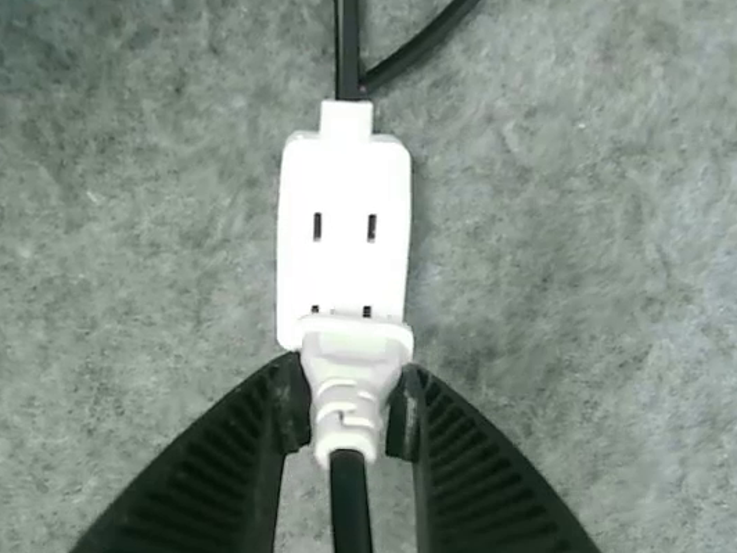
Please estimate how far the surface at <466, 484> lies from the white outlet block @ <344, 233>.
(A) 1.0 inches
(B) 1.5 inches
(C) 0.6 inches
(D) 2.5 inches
(D) 2.5 inches
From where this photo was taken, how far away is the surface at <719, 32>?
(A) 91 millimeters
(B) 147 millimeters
(B) 147 millimeters
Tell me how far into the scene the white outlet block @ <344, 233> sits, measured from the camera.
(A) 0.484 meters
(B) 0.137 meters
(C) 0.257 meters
(B) 0.137 meters
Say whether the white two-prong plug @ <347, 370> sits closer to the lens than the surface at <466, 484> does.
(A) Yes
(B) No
(B) No
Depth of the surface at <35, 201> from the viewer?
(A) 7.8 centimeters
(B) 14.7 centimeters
(B) 14.7 centimeters
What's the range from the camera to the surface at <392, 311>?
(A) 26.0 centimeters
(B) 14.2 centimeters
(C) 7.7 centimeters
(B) 14.2 centimeters
